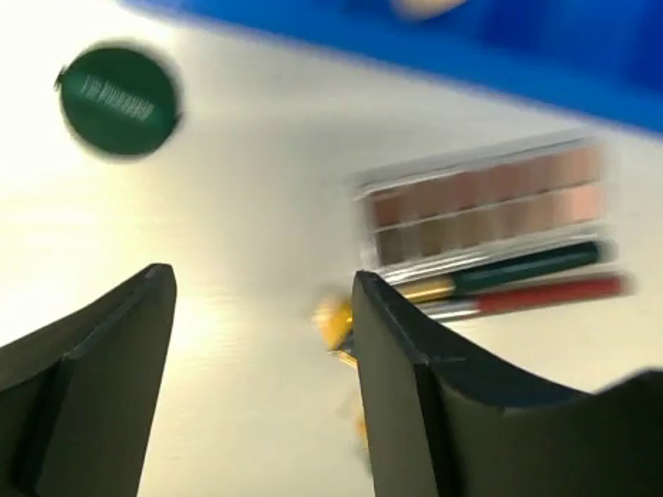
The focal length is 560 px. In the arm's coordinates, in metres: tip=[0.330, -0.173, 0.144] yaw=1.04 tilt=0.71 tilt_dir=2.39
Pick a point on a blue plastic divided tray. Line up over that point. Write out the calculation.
Blue plastic divided tray: pixel (607, 12)
Where the gripper would land: (222, 200)
Offset right in the picture ≈ 0.188 m
Offset up in the picture ≈ 0.092 m
Picture right, in the arm's axes = (cos(yaw), sin(yaw)) = (cos(1.04), sin(1.04)) = (0.506, 0.862)
Picture up, in the arm's axes = (-sin(yaw), cos(yaw)) = (-0.862, 0.506)
Move = offset right × picture right + offset up × picture up = 0.188 × (0.506, 0.862) + 0.092 × (-0.862, 0.506) = (0.016, 0.209) m
Goal = tip + move = (0.330, -0.173) + (0.016, 0.209) = (0.346, 0.036) m
Distance to move = √(0.016² + 0.209²) = 0.210 m
Lined up before the move (within 0.02 m)? 0.210 ≥ 0.02, so no
